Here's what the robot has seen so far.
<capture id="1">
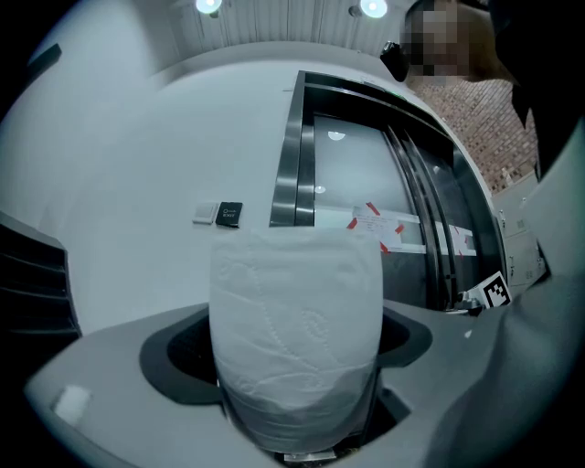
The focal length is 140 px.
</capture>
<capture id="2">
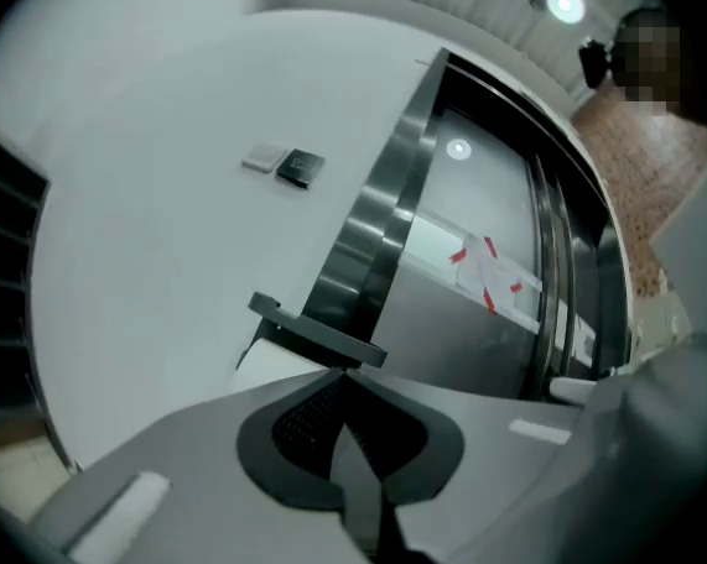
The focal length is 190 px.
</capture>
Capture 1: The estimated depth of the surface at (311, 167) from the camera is seventy-six centimetres.
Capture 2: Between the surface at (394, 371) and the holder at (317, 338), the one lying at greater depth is the surface at (394, 371).
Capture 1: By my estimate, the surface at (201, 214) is forty-six centimetres from the camera.
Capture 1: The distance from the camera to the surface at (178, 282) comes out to thirty-nine centimetres.
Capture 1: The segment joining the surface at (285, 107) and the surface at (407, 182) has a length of ninety-eight centimetres.
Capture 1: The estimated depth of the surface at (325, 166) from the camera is seventy-eight centimetres.
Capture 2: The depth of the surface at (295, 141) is thirty-nine centimetres.
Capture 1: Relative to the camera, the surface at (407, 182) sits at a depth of seventy-nine centimetres.
